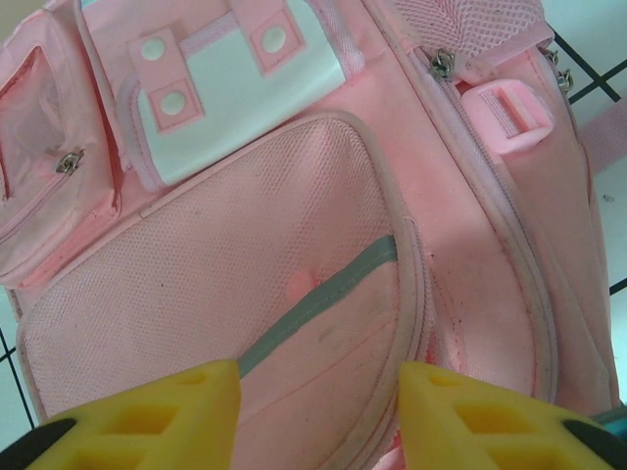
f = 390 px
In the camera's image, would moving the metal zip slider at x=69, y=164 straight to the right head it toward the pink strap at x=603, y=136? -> yes
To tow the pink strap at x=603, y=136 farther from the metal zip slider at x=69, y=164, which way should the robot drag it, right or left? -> right
